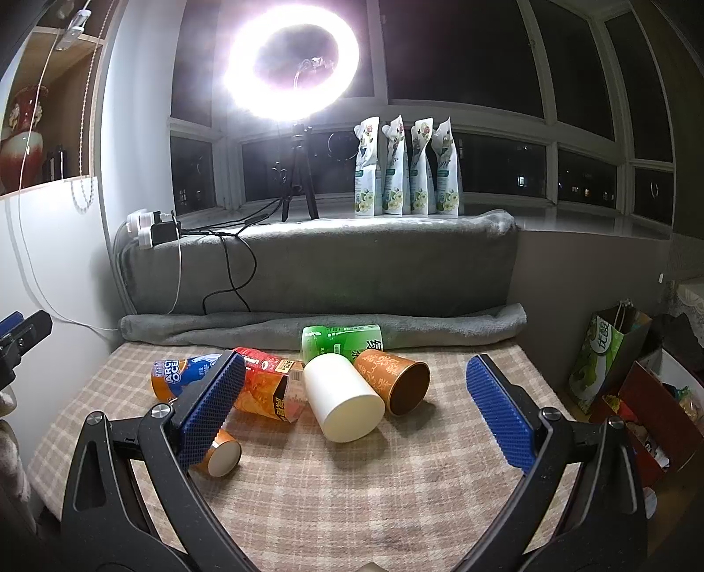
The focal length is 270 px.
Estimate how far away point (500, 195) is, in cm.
115.2
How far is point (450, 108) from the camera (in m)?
0.99
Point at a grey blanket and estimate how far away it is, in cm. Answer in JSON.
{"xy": [267, 330], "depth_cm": 44.8}
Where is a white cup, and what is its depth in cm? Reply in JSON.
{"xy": [348, 410], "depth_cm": 25.5}
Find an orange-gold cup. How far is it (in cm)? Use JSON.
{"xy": [392, 370], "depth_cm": 30.2}
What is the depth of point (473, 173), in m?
1.13
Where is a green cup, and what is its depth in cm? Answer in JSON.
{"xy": [319, 340], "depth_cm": 38.1}
